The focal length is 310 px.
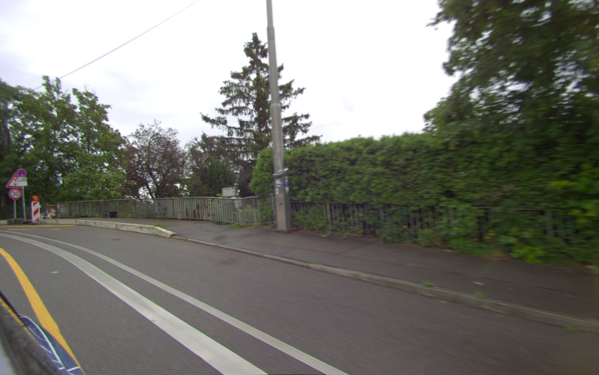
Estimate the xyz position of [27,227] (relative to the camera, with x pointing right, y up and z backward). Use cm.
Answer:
(-1297, -194, -1509)

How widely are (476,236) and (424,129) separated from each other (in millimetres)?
3980

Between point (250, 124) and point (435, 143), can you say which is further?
point (250, 124)

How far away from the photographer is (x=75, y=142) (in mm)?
26923

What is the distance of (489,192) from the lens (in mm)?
5935

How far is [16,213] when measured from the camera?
21673 millimetres

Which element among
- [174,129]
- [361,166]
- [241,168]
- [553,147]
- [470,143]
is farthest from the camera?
[241,168]

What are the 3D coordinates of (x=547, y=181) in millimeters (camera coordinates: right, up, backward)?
(4296, 89, -5303)

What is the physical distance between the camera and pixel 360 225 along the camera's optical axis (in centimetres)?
791

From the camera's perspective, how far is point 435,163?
6576 mm

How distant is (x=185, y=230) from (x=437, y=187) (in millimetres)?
7899

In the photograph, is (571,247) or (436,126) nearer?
(571,247)

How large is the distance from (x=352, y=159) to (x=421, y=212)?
6.96 feet

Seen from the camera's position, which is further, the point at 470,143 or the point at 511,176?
the point at 470,143

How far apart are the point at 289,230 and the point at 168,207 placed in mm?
8611

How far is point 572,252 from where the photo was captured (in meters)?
5.10

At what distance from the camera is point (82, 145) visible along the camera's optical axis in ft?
85.4

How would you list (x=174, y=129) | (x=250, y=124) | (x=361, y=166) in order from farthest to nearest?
1. (x=250, y=124)
2. (x=174, y=129)
3. (x=361, y=166)

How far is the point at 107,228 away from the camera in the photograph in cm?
1267

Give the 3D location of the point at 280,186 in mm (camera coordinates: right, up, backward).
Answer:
(-401, 3, -8948)

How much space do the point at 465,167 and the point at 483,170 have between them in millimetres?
315

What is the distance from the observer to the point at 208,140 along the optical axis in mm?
19759

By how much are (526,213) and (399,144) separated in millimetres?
2844
